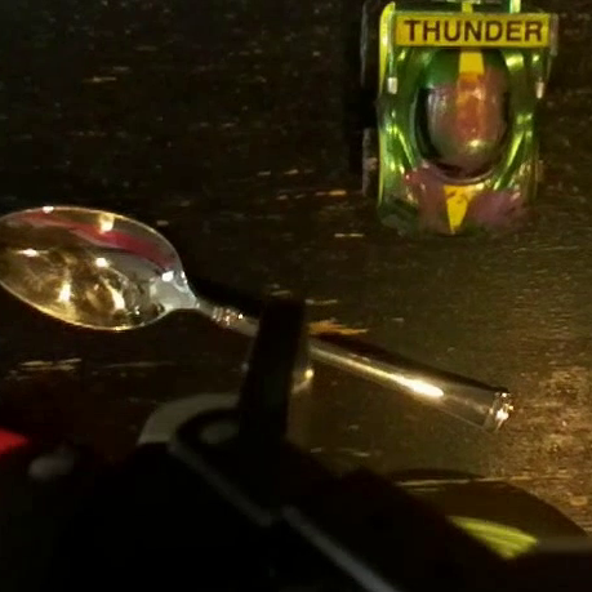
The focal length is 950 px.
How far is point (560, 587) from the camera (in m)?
0.081
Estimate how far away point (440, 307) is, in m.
0.348
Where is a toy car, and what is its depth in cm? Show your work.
Position in the image: (466, 50)
Edges: (459, 0), (459, 234)
Size in pixels = 234 − 0 = 234 px
True size ≈ 7.5 cm
Distance from the camera = focal length × true size ÷ size in pixels = 950 × 7.5 ÷ 234 = 30.4 cm
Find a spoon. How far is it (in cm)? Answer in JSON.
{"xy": [88, 263], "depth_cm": 31.9}
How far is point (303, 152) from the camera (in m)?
0.333
